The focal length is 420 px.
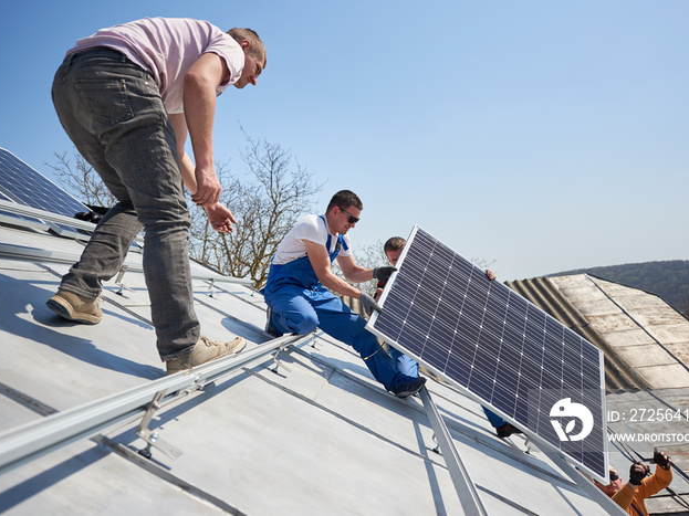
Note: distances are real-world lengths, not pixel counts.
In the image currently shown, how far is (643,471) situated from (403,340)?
3.96 meters

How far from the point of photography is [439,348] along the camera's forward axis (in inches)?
127

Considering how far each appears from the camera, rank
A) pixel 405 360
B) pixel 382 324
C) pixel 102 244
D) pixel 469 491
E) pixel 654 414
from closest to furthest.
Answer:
pixel 469 491 < pixel 102 244 < pixel 382 324 < pixel 405 360 < pixel 654 414

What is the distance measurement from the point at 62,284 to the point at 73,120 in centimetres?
73

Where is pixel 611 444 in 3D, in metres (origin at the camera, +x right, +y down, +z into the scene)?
(4.31, 3.02, 6.73)

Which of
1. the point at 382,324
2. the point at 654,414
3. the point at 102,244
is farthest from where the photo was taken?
the point at 654,414

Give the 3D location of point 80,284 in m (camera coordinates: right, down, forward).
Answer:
(-1.21, 0.12, 1.96)

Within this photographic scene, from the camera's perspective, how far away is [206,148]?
6.21 ft

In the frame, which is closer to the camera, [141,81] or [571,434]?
[141,81]

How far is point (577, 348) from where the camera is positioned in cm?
448

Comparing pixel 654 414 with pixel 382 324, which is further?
pixel 654 414

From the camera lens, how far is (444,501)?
1.80 metres

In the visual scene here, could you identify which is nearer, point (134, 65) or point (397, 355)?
point (134, 65)

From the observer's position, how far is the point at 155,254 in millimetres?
1776

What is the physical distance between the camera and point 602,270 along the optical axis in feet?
214

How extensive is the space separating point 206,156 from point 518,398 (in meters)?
2.82

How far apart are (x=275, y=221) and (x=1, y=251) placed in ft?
60.4

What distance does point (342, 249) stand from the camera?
4.65m

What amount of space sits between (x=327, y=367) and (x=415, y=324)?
2.66 ft

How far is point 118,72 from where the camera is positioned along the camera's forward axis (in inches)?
69.9

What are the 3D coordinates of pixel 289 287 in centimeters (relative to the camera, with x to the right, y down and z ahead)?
(-52, 28, 398)

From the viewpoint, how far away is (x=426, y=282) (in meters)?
3.89

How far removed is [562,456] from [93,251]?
3.32 m
